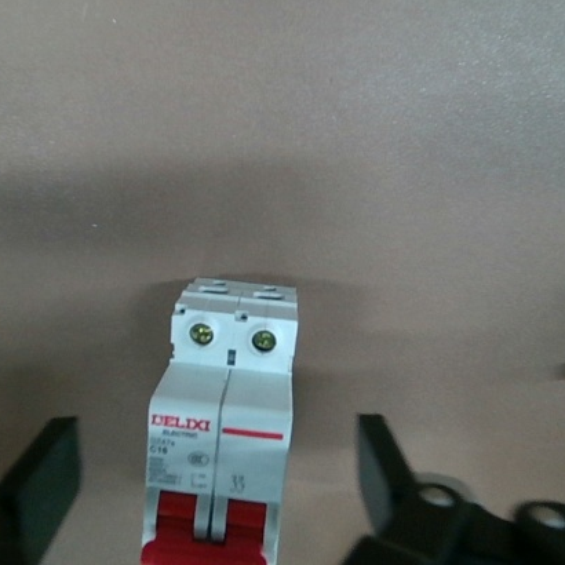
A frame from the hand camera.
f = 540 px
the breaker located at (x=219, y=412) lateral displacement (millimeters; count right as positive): 2
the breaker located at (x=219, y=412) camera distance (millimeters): 136
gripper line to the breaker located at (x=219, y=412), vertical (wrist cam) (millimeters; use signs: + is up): 18
